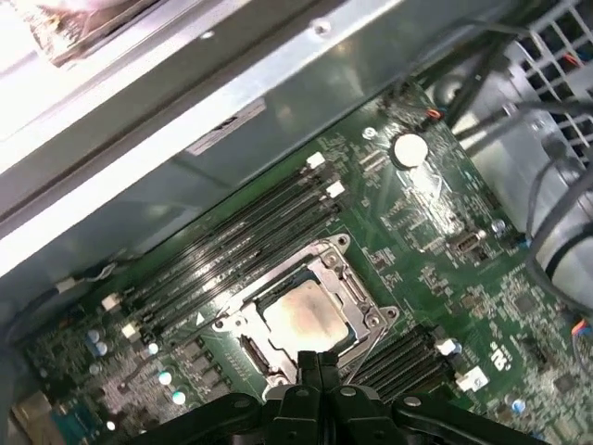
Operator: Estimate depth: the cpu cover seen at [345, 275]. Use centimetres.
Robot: ~22.6 cm
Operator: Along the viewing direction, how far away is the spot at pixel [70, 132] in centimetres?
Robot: ~8.1 cm
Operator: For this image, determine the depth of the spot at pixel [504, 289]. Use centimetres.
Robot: ~23.3 cm
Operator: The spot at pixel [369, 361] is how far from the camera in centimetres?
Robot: ~23.0 cm
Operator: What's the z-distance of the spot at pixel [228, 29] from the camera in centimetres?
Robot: ~8.1 cm
